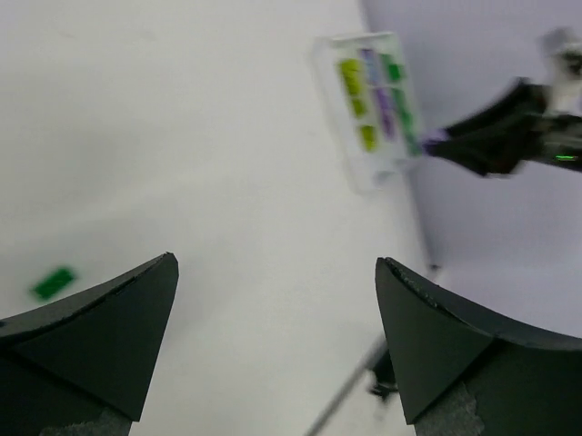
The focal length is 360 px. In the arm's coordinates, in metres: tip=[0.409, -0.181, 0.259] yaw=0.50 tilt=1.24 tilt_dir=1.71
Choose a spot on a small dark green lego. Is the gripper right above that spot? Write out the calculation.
Small dark green lego: at (61, 277)
Where the gripper would land: (88, 277)
Offset right in the picture: about -0.022 m
Offset up in the picture: about -0.001 m
Picture right, in the arm's axes = (cos(yaw), sin(yaw)) = (cos(0.50), sin(0.50)) = (0.878, 0.479)
Picture up, in the arm's axes = (-sin(yaw), cos(yaw)) = (-0.479, 0.878)
Move = offset right * picture right + offset up * picture up = -0.022 * (0.878, 0.479) + (-0.001) * (-0.479, 0.878) = (-0.019, -0.011) m
New position = tip + move = (0.409, -0.181) + (-0.019, -0.011) = (0.390, -0.192) m
Length of the move = sqrt((-0.019)^2 + (-0.011)^2) = 0.022 m
Lined up (within 0.02 m)? 0.022 >= 0.02, so no
